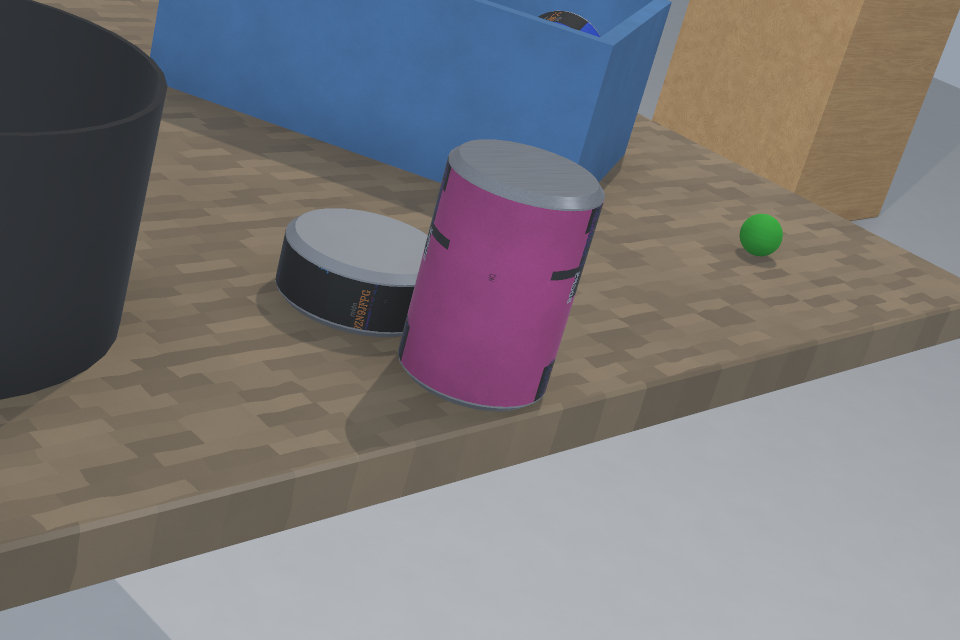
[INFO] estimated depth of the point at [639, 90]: 107.3 cm
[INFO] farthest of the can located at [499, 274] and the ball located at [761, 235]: The ball
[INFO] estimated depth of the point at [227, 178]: 86.8 cm
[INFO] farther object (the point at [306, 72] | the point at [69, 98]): The point at [306, 72]
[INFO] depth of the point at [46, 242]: 56.7 cm
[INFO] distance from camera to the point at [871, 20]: 327.1 cm
